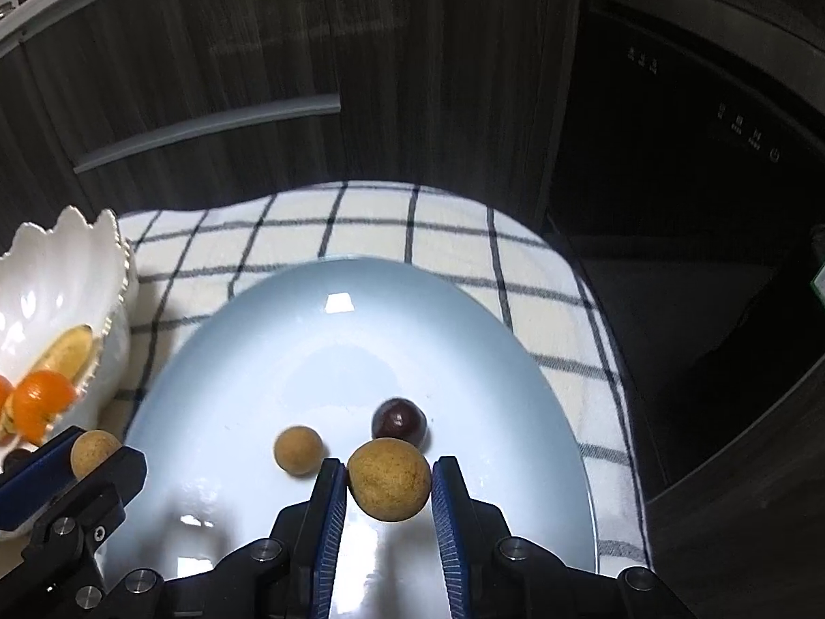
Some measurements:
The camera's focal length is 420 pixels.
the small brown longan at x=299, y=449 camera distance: 0.19m
